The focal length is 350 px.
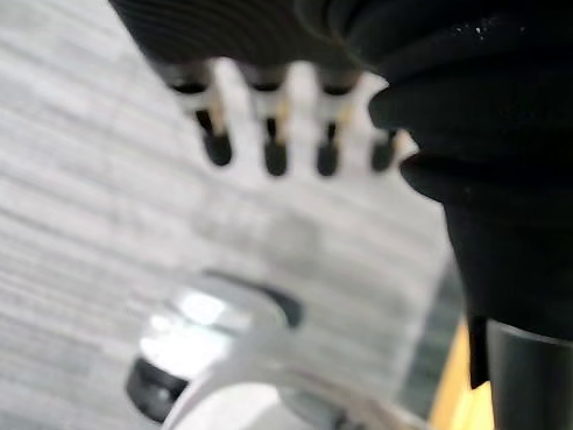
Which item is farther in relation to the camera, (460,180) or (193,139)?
(193,139)

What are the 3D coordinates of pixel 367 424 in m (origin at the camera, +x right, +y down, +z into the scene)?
(0.033, 0.085, 0.137)

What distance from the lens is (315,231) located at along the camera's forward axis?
0.613m

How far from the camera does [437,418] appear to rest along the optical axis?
441mm

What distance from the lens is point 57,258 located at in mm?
509

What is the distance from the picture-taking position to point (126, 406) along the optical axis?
0.502m

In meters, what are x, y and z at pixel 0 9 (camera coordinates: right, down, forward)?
(-0.416, -0.296, 0.534)

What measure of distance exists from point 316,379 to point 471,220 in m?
0.128

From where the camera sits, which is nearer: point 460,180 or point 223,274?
point 460,180

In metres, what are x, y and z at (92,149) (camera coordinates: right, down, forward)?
(-0.292, -0.097, 0.542)

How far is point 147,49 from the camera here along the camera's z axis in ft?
0.329

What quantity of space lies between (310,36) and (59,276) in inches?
21.64

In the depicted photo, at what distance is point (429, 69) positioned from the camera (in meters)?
0.063

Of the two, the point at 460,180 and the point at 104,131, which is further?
the point at 104,131

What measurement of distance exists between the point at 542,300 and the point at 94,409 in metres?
0.601

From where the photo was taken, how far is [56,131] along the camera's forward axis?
1.747 ft

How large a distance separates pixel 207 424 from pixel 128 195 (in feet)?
1.530

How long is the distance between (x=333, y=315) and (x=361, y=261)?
0.107 meters

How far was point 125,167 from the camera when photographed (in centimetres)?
55.1

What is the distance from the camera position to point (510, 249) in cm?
6.3

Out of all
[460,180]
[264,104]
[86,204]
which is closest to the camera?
[460,180]

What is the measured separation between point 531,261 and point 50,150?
24.20 inches

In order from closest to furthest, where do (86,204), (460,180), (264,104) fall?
(460,180), (264,104), (86,204)
